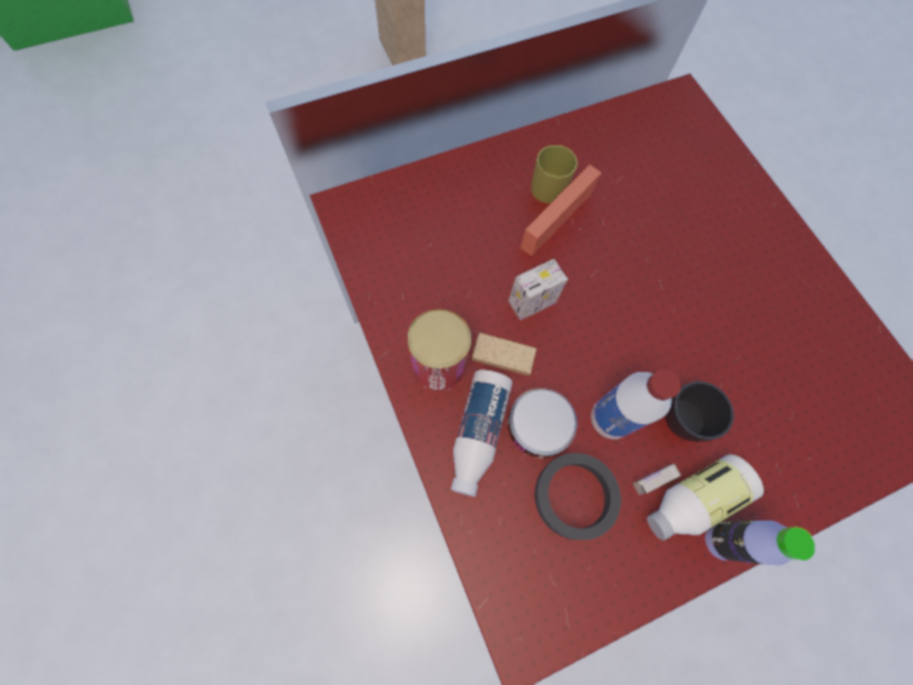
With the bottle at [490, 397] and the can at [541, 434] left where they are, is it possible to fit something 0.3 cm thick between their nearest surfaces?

Yes.

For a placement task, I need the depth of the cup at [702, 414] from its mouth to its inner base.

Around 5.1 cm.

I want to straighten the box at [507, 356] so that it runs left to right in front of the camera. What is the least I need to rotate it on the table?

Around 16°.

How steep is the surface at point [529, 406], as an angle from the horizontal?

Around 0°.

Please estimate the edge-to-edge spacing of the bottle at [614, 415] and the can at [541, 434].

Around 2.9 cm.

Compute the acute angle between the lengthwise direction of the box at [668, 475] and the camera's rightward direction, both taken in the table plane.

Around 24°.

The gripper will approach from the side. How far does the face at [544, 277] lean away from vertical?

Around 90°.

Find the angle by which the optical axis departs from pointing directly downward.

Around 21°.

